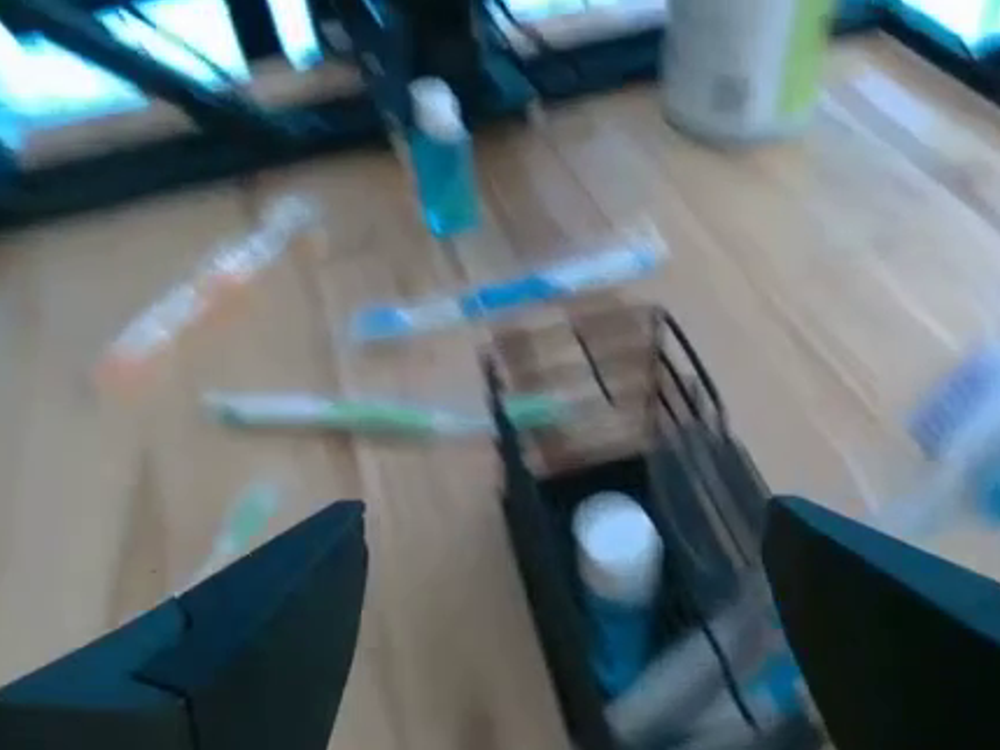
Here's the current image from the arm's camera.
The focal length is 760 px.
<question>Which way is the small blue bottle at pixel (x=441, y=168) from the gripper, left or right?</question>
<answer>left</answer>
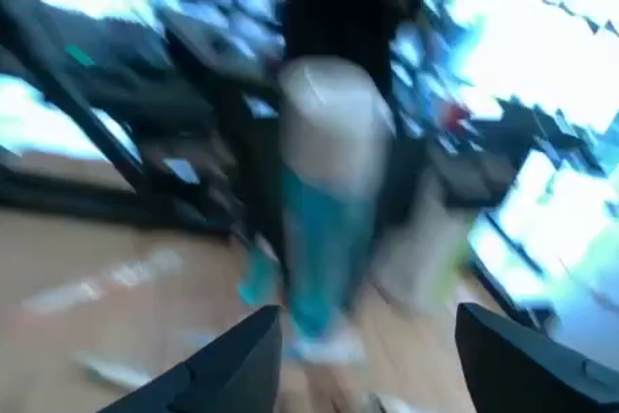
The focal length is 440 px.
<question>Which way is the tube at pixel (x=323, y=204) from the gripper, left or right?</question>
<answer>left</answer>
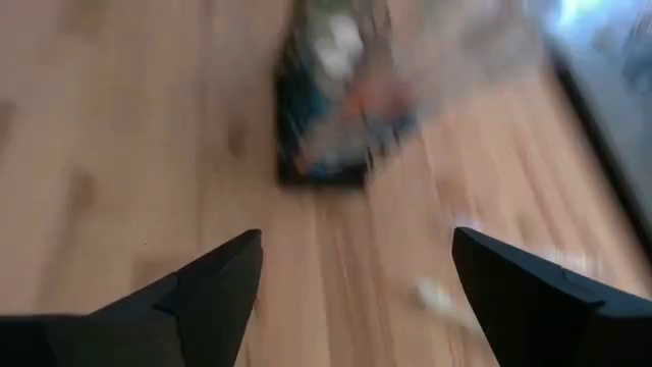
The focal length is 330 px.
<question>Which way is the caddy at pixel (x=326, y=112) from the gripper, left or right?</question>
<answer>left</answer>
